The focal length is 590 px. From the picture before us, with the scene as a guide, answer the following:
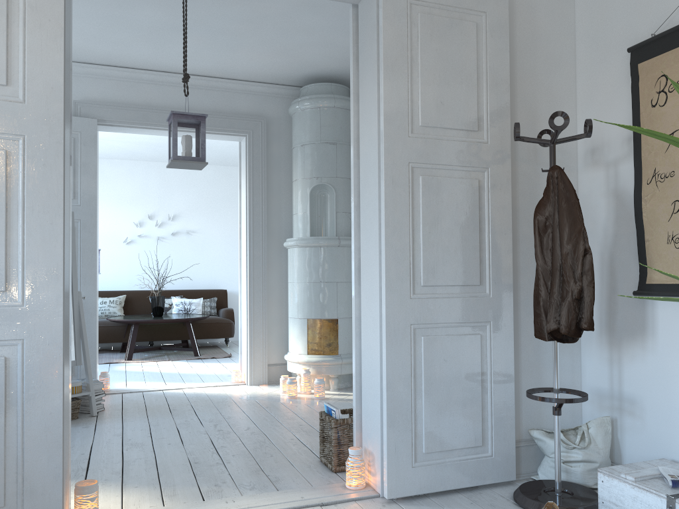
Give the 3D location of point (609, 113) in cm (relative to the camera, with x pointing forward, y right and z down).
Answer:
(284, 131, -74)

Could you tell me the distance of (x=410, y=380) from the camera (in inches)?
102

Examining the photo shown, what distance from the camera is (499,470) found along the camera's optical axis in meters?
2.73

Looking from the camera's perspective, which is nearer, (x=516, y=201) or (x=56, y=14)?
(x=56, y=14)

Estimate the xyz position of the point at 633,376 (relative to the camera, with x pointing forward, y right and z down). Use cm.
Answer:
(271, 135, 51)

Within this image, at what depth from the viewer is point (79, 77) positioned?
198 inches

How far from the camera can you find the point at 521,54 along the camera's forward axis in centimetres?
294

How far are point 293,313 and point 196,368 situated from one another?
1.84 metres

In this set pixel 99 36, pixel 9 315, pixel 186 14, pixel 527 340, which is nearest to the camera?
pixel 9 315

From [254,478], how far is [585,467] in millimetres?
1554

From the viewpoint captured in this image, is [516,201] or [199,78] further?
[199,78]

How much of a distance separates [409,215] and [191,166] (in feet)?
5.80

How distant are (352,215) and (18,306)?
1.52 m

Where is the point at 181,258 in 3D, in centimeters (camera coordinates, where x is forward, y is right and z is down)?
(914, -246, -10)

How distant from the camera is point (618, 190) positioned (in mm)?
2790

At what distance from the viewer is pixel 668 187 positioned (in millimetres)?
2498

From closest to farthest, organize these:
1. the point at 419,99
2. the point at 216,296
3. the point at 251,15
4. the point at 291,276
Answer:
the point at 419,99 < the point at 251,15 < the point at 291,276 < the point at 216,296

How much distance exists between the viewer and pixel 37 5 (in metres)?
2.11

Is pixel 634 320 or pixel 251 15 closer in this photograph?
pixel 634 320

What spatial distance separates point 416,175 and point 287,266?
314 centimetres

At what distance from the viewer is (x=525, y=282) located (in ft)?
9.55

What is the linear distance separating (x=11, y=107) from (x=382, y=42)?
1.50 m

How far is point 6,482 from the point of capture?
6.65 ft
